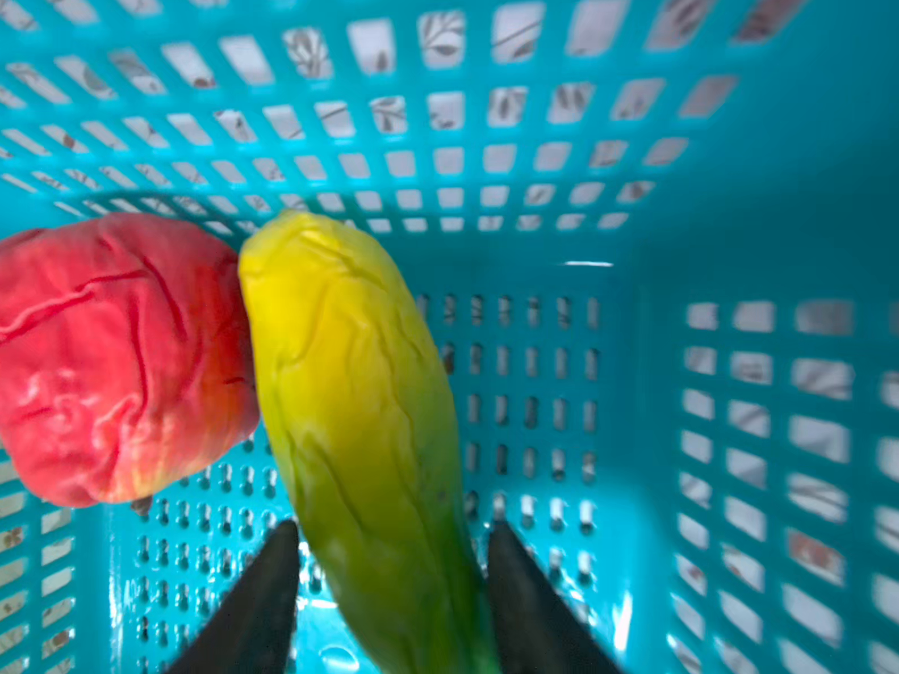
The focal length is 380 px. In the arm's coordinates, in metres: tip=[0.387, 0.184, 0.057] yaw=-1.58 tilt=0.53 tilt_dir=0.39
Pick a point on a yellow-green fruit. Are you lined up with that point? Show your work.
Yellow-green fruit: at (354, 378)
Going straight down, the gripper lands at: (390, 543)
Gap right in the image ≈ -0.003 m
Gap up in the image ≈ 0.040 m
Image right, in the arm's axes = (cos(yaw), sin(yaw)) = (cos(-1.58), sin(-1.58)) = (-0.009, -1.000)
Image up, in the arm's axes = (-sin(yaw), cos(yaw)) = (1.000, -0.009)
Move = gap right · image right + gap up · image up = -0.003 · (-0.009, -1.000) + 0.040 · (1.000, -0.009) = (0.040, 0.003) m
Goal = tip + move = (0.387, 0.184) + (0.040, 0.003) = (0.427, 0.187) m
Length of the move = √(0.040² + 0.003²) = 0.040 m
Lined up (within 0.02 m)? 0.040 ≥ 0.02, so no
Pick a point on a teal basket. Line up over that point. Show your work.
Teal basket: at (442, 142)
Going straight down, the gripper lands at: (390, 543)
Gap right in the image ≈ 0.014 m
Gap up in the image ≈ 0.085 m
Image right, in the arm's axes = (cos(yaw), sin(yaw)) = (cos(-1.58), sin(-1.58)) = (-0.009, -1.000)
Image up, in the arm's axes = (-sin(yaw), cos(yaw)) = (1.000, -0.009)
Move = gap right · image right + gap up · image up = 0.014 · (-0.009, -1.000) + 0.085 · (1.000, -0.009) = (0.085, -0.015) m
Goal = tip + move = (0.387, 0.184) + (0.085, -0.015) = (0.472, 0.169) m
Length of the move = √(0.085² + (-0.015)²) = 0.086 m
Already lined up (within 0.02 m)? 0.086 ≥ 0.02, so no
